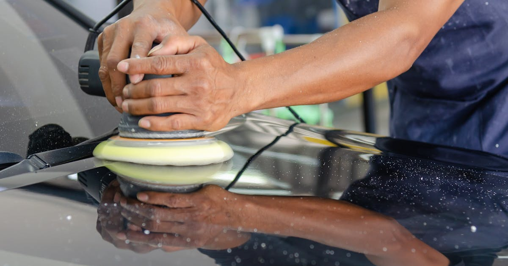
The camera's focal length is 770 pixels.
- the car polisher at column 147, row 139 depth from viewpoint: 0.93 meters
